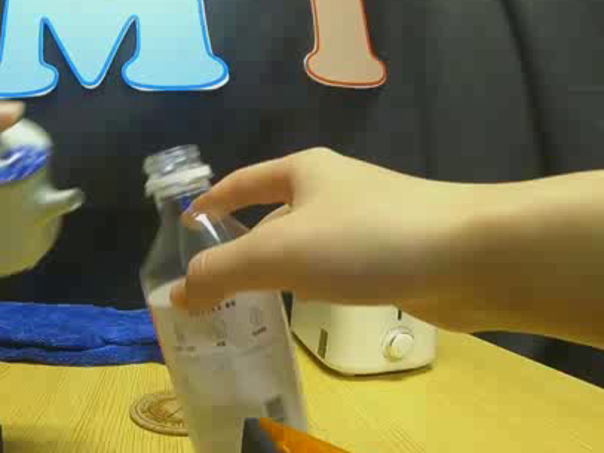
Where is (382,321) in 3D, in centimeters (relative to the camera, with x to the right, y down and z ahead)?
(8.1, 9.9, 43.9)

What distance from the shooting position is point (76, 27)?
1.819 ft

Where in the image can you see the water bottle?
[221,334]

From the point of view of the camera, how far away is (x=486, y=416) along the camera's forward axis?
35.1 cm

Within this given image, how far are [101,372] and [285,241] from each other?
37.3cm

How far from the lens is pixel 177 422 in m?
0.320

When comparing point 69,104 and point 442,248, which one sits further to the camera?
point 69,104

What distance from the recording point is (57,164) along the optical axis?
55.1 cm

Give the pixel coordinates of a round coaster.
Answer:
(159, 412)

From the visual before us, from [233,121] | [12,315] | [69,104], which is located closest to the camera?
[12,315]

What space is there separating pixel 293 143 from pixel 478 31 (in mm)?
470

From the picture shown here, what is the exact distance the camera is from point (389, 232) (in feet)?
0.434

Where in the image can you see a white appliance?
[362, 334]

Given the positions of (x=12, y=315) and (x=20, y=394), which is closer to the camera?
(x=20, y=394)

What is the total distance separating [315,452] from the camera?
0.126 m

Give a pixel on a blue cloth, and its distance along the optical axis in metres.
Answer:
(43,331), 0.435 metres

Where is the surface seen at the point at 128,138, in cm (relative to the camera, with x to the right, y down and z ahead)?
(-22.5, -13.4, 58.4)

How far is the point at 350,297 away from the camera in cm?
13.8

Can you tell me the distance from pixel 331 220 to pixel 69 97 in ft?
1.815

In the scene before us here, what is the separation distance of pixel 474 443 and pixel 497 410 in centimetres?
6.9

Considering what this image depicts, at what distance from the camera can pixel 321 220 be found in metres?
0.143
